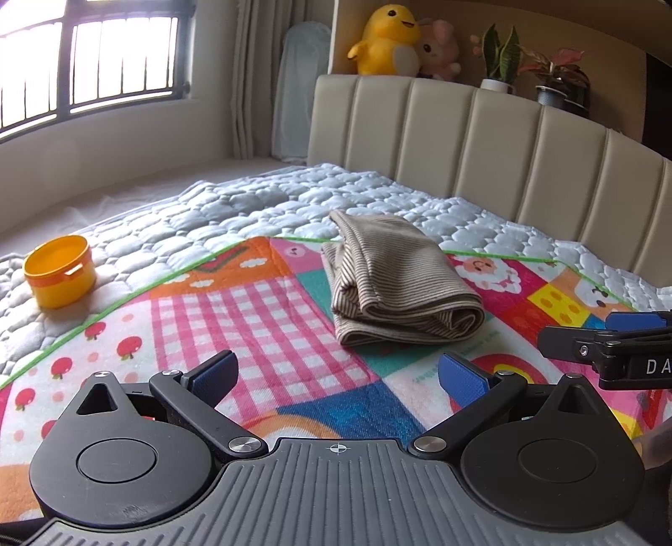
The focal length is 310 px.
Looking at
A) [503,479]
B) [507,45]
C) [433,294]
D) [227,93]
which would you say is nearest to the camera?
[503,479]

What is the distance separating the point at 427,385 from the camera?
0.277 m

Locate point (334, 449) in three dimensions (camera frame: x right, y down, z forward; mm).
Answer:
(0, 38, 62)

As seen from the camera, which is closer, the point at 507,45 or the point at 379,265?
the point at 379,265

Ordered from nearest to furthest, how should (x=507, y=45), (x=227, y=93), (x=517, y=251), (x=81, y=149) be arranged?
(x=517, y=251)
(x=507, y=45)
(x=81, y=149)
(x=227, y=93)

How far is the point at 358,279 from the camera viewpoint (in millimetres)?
306

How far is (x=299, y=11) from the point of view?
136.2 centimetres

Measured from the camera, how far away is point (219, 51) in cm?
124.6

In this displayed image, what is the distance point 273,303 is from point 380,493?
1.073 feet

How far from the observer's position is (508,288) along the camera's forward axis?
0.434 m

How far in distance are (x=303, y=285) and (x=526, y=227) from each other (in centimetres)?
61.7

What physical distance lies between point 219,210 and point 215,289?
0.287 m

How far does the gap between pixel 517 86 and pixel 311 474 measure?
4.062 ft

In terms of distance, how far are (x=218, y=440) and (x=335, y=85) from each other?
42.06 inches

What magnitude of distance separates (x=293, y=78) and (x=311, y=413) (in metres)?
1.682

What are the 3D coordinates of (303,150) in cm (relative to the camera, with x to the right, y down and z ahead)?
(-17.5, -68.2, 158.2)

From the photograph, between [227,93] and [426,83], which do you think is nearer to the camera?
[426,83]

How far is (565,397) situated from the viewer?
0.231 feet

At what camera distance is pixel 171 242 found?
1.576 ft

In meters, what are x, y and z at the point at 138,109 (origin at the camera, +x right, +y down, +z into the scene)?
(-0.934, -0.795, 1.111)

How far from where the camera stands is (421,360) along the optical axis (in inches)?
11.98

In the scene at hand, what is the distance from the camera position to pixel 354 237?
0.352 m
